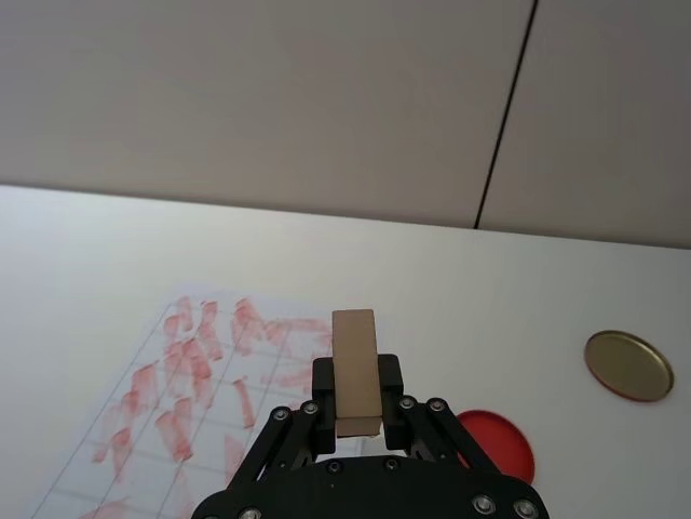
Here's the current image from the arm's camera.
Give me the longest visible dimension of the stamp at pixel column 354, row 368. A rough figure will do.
5 cm
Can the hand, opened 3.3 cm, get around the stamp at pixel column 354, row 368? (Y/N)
Y
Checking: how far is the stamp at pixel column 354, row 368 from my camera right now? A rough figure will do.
16 cm
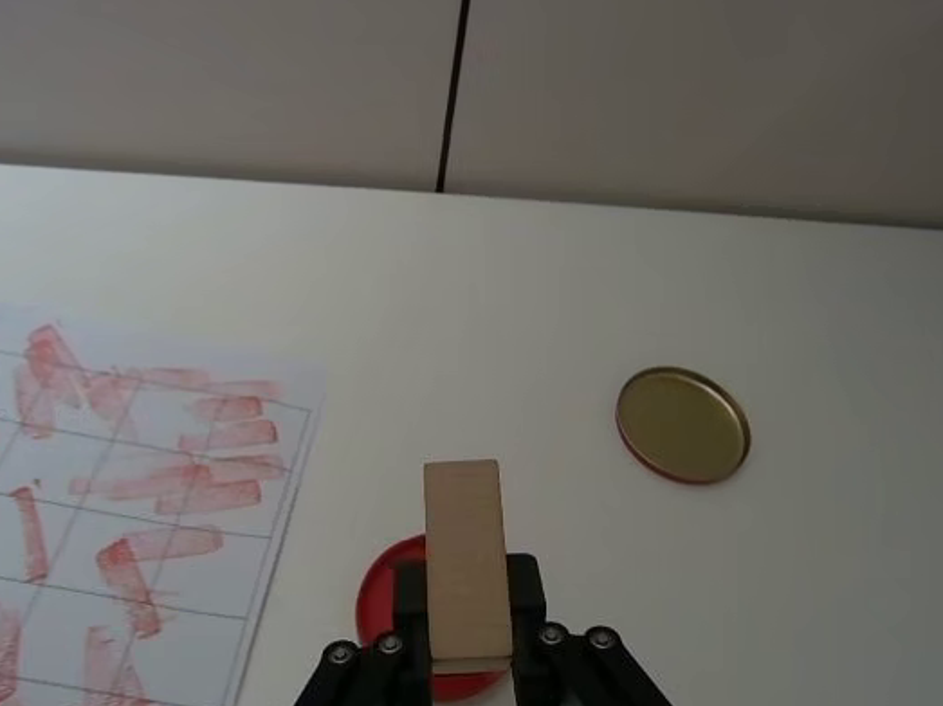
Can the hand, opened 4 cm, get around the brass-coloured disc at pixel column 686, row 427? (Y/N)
N
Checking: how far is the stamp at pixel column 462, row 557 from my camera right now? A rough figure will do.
16 cm
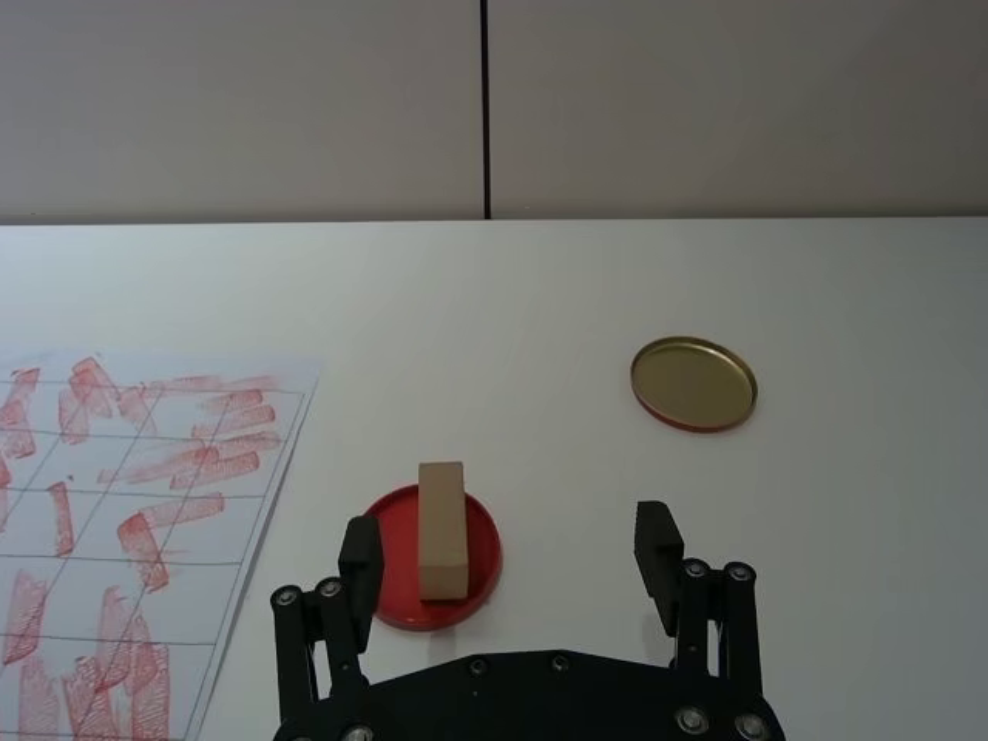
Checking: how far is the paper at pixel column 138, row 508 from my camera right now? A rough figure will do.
28 cm
